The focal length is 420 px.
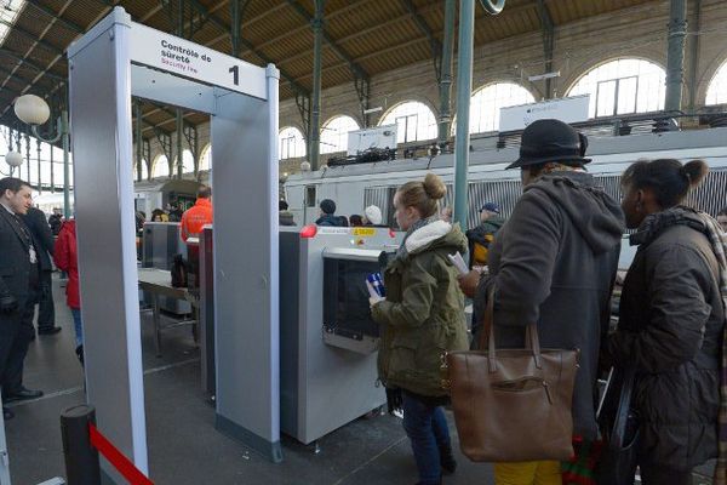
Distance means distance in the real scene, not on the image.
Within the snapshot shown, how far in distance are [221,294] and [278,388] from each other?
0.71 meters

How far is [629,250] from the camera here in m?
5.12

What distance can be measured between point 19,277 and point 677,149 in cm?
702

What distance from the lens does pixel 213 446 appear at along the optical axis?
2672 mm

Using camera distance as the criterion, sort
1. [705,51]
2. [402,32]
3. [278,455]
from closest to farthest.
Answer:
1. [278,455]
2. [705,51]
3. [402,32]

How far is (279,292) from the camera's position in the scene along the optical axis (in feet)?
8.63

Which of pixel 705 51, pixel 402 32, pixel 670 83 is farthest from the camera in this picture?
pixel 402 32

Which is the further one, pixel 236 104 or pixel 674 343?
pixel 236 104

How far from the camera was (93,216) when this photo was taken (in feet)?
6.35

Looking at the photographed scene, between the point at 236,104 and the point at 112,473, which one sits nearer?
the point at 112,473

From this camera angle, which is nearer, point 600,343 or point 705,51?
point 600,343

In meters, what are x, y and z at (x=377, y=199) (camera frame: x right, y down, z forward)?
(0.28, -0.86, 8.29)

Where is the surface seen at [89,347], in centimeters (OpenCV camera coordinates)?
(-138, 53, 209)

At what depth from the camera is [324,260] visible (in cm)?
258

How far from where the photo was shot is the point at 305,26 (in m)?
15.4

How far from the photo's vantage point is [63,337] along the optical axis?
4906 millimetres

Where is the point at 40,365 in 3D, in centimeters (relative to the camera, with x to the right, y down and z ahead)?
(-311, 118, 401)

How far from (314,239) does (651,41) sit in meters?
14.2

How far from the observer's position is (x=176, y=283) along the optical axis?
3916 mm

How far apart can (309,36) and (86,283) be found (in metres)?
16.3

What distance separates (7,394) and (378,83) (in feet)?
56.3

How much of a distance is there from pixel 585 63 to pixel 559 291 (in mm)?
14895

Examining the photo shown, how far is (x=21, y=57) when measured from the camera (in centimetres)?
2047
